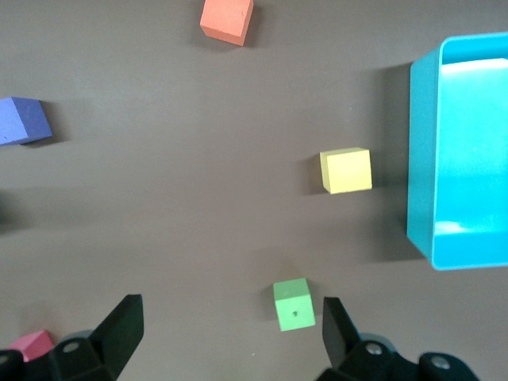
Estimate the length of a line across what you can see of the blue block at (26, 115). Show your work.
Physical size ~ 6.8 cm
Edge pixels: (26, 98), (26, 142)
Size in pixels = 142 - 98 = 44 px
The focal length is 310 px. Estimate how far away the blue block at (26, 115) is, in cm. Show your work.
Depth = focal length * physical size / size in pixels = 310 * 6.8 / 44 = 47.9 cm
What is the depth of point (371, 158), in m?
0.517
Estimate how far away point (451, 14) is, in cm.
46.8
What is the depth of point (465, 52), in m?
0.441
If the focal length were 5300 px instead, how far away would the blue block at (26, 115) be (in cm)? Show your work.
Depth = focal length * physical size / size in pixels = 5300 * 6.8 / 44 = 819.1 cm
